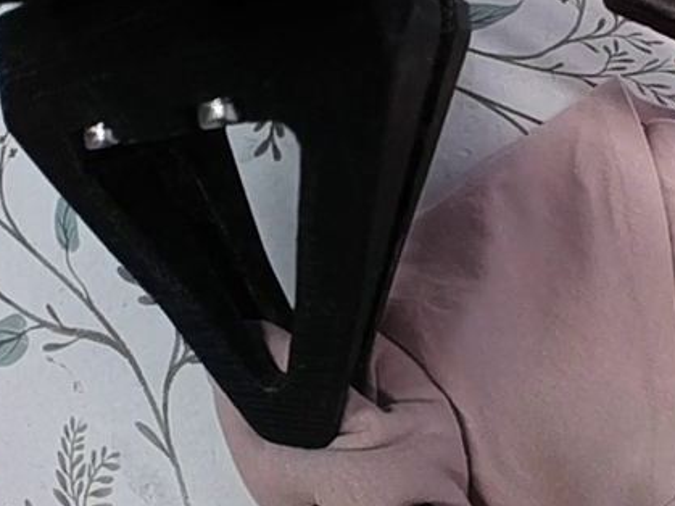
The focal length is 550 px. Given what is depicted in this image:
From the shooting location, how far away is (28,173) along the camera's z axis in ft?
0.524

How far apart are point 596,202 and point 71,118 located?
111mm

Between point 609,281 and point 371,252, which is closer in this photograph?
point 371,252

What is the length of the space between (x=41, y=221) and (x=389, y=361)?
0.114m

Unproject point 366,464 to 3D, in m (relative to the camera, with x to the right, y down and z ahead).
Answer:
(0.005, 0.037, 0.090)

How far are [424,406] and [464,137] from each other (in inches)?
2.90

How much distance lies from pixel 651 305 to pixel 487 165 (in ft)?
0.174

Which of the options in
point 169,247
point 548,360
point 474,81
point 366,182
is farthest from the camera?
point 474,81

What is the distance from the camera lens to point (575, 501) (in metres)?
0.096

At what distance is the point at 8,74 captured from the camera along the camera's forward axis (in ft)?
0.227

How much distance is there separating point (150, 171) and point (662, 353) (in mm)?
108

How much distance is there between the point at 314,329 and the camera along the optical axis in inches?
3.15

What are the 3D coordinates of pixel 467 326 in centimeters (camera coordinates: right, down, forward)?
(2.8, 1.6, 11.3)

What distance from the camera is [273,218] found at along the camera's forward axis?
0.458 ft

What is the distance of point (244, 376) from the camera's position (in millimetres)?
92

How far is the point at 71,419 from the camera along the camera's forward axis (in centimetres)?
12.6

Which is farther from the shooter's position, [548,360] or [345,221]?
[548,360]

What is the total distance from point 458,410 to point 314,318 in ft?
0.148

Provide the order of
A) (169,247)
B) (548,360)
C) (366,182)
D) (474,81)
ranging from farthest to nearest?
(474,81) → (548,360) → (169,247) → (366,182)

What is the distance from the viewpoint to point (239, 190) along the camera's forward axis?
10.7 centimetres

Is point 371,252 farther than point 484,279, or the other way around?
point 484,279

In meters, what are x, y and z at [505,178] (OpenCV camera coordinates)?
(0.040, -0.018, 0.128)

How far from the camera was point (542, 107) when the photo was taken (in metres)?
0.142
